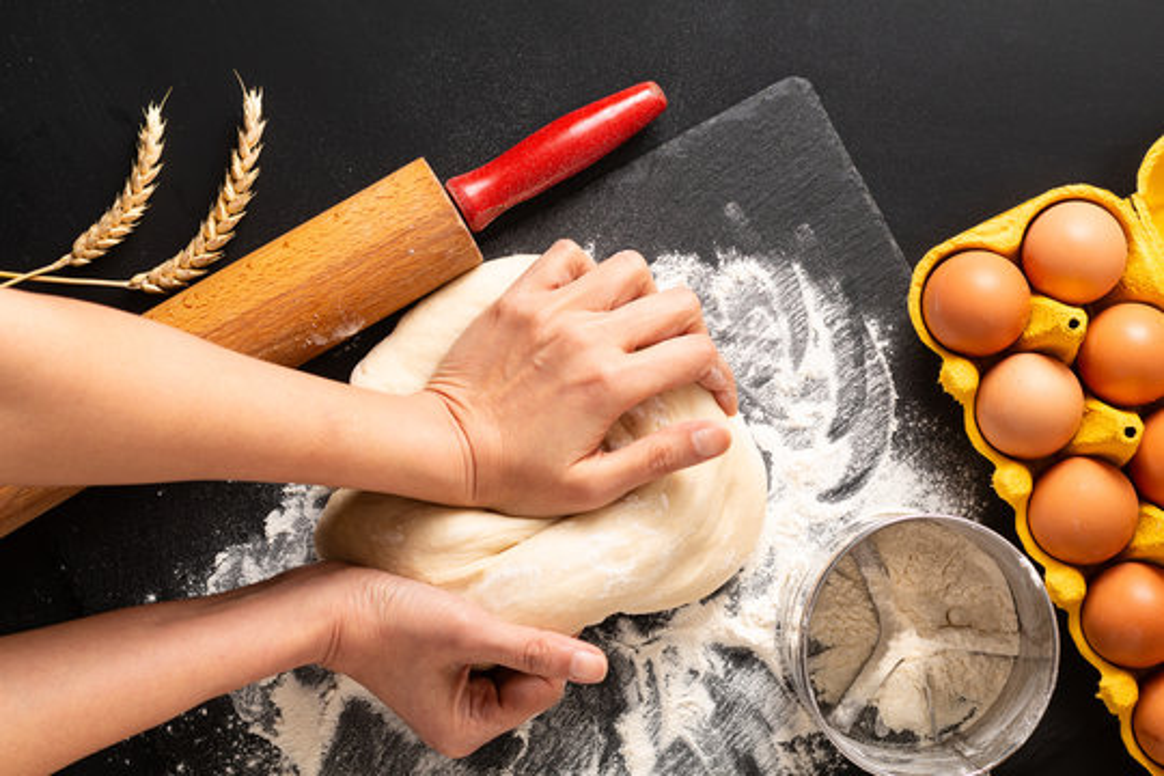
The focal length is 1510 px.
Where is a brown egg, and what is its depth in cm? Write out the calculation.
Location: (1083, 511)
Opposite edges: (1027, 511), (1139, 509)
Size in pixels = sqrt((1139 - 1027)^2 + (511 - 509)^2) = 112 px
Actual size ≈ 4.5 cm
Distance from the camera = focal length * actual size / size in pixels = 1510 * 4.5 / 112 = 60.7 cm
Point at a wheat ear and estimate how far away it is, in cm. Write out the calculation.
Location: (218, 212)
Opposite edges: (164, 292), (261, 91)
Size in pixels = sqrt((261 - 164)^2 + (292 - 91)^2) = 223 px
Actual size ≈ 9.4 cm
Distance from the camera = focal length * actual size / size in pixels = 1510 * 9.4 / 223 = 63.7 cm
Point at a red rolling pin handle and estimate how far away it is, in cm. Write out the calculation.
Location: (555, 154)
Opposite edges: (460, 208), (662, 93)
Size in pixels = sqrt((662 - 460)^2 + (208 - 93)^2) = 232 px
Actual size ≈ 9.6 cm
Distance from the camera = focal length * actual size / size in pixels = 1510 * 9.6 / 232 = 62.5 cm
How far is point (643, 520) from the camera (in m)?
0.576
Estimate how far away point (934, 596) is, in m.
0.614
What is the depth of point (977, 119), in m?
0.659
